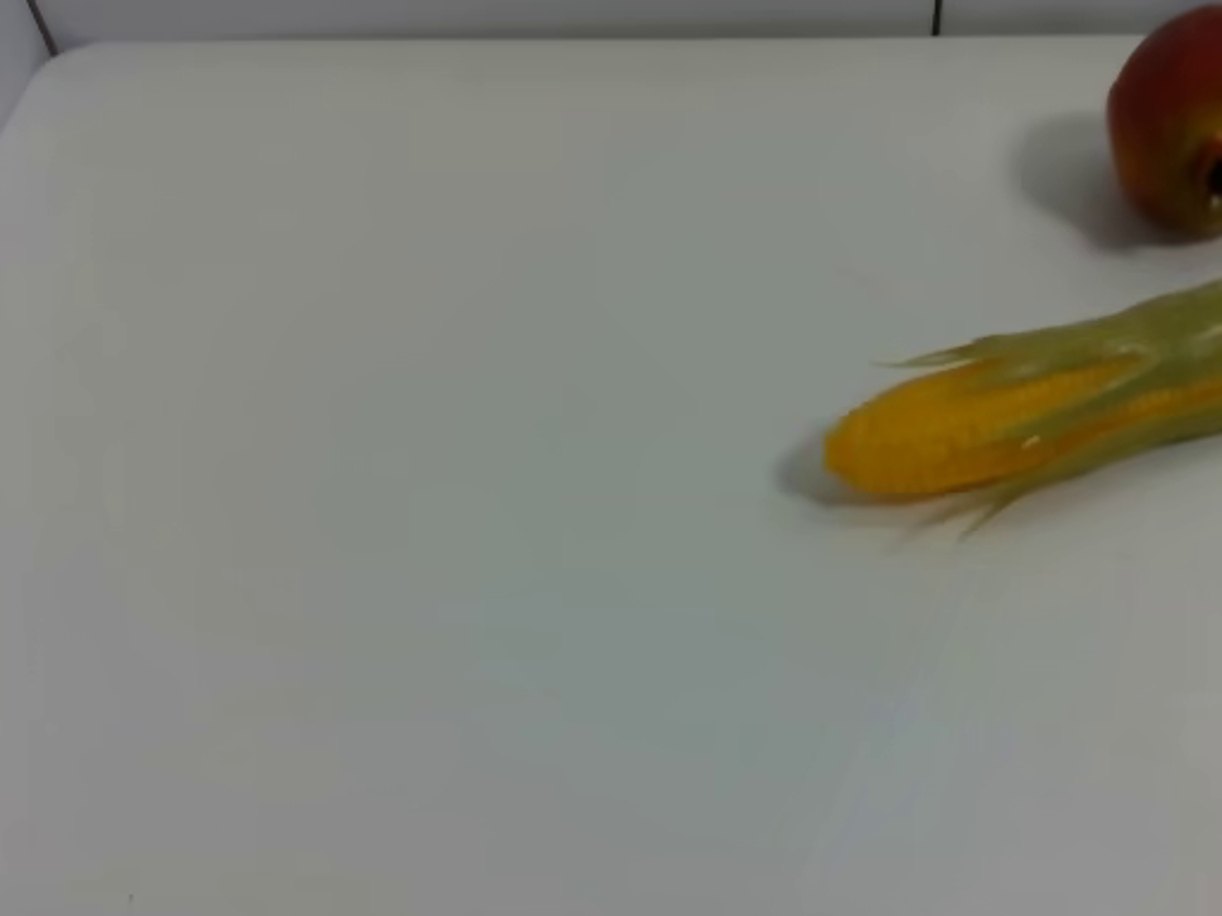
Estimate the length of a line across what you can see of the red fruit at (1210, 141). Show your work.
True size ~ 7.4 cm
Edge pixels: (1210, 5), (1210, 235)
Size in the image = 235 - 5 = 230 px
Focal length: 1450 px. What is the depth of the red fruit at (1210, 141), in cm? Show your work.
Depth = focal length * true size / size in the image = 1450 * 7.4 / 230 = 46.7 cm
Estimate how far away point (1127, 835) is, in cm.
36.5
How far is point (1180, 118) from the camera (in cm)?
47.3
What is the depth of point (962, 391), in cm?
41.7
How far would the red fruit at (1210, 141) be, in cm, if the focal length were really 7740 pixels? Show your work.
Depth = focal length * true size / size in the image = 7740 * 7.4 / 230 = 249.0 cm
